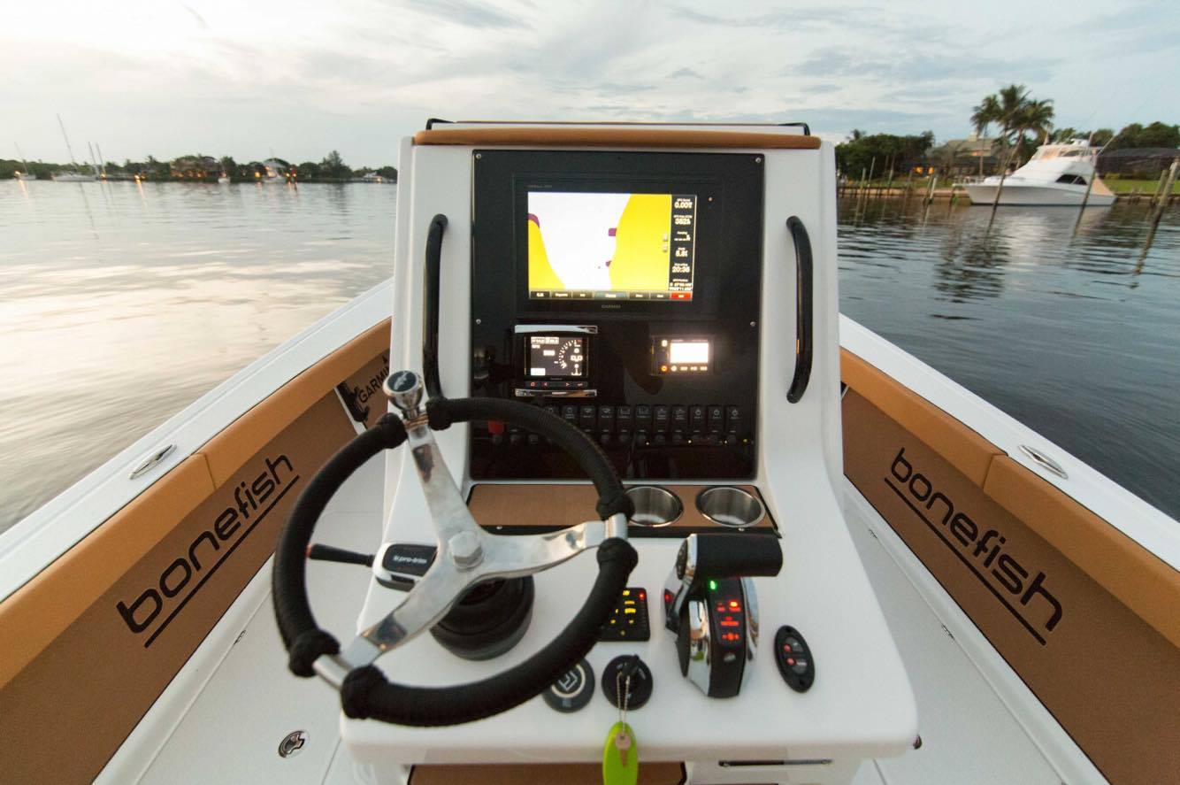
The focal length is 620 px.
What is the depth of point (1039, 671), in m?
1.146
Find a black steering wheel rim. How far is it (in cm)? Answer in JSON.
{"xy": [492, 688], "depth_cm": 53.3}
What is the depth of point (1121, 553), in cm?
93.0
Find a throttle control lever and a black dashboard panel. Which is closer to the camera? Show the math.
Throttle control lever: at (717, 607), depth ≈ 74.0 cm
Black dashboard panel: at (622, 322), depth ≈ 108.1 cm
Compare the depths: 74.0 < 108.1
Closer to the camera: throttle control lever
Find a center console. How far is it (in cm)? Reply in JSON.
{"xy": [677, 417], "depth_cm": 109.2}
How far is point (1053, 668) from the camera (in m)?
1.117
